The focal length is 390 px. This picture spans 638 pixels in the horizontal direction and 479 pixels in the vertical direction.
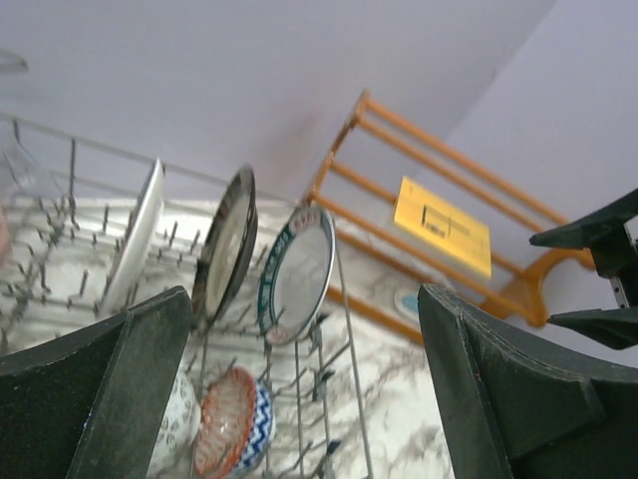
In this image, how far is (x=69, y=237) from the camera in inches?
21.75

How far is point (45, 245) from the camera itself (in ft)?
1.741

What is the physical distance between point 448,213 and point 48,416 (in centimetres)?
78.2

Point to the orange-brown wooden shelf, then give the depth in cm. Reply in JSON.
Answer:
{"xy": [439, 170], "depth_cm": 61.0}

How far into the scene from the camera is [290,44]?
588mm

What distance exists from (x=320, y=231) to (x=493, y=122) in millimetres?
598

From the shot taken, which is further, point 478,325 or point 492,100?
point 492,100

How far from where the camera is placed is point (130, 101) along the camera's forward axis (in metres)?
0.538

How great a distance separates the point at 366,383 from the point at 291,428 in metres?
0.158

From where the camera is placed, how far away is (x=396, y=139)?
0.594 metres

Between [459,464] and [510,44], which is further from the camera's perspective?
[510,44]

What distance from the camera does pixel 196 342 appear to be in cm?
55.4

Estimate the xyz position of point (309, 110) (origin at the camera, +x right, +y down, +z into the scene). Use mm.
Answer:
(-24, -242, 704)

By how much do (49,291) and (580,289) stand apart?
3.020 feet

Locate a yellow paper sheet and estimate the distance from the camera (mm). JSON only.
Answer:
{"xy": [442, 225], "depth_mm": 750}

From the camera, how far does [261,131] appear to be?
0.688 m

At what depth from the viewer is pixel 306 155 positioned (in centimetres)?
79.2

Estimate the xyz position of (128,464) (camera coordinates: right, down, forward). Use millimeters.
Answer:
(-51, 57, 101)

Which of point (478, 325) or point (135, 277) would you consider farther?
point (135, 277)
